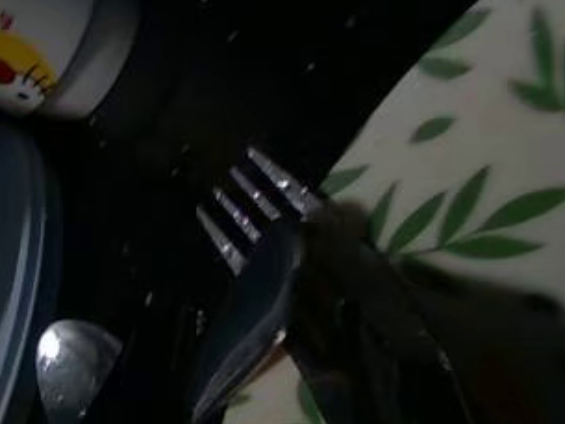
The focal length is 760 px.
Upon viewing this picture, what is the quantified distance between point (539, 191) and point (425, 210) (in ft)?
0.057

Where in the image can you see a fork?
[249, 306]

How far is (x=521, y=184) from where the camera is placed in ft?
0.362

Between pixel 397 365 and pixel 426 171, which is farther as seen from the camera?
pixel 426 171

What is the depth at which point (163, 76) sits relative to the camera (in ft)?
0.845

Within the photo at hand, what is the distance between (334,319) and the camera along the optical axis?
0.102m

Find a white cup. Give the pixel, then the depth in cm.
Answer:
(17,12), 26.8 cm

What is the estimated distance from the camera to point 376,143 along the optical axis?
129mm

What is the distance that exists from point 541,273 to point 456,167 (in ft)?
0.071

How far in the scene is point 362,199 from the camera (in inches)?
5.04

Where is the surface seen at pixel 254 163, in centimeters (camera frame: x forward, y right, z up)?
(16.2, -0.6, 1.0)

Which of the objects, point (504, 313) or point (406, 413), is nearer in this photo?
point (406, 413)

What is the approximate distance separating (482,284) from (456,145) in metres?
0.023

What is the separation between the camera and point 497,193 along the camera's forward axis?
0.367ft

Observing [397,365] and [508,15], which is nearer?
[397,365]

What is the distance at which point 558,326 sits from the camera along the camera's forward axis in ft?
0.327

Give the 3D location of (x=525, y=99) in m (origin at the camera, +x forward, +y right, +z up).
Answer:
(0.117, 0.036, 0.017)

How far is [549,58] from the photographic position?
4.69 inches

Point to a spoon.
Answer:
[73,365]
